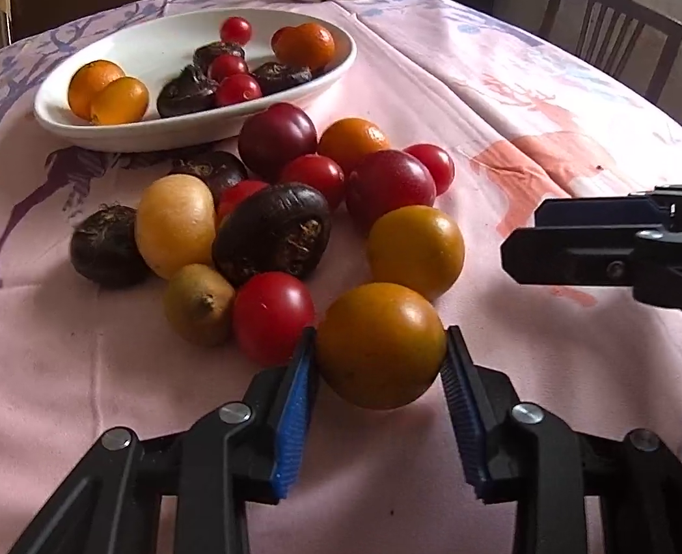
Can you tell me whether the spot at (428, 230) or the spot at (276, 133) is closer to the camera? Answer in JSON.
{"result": "spot at (428, 230)"}
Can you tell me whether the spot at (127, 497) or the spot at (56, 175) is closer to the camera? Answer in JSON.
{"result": "spot at (127, 497)"}
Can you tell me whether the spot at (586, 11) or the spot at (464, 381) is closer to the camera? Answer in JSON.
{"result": "spot at (464, 381)"}
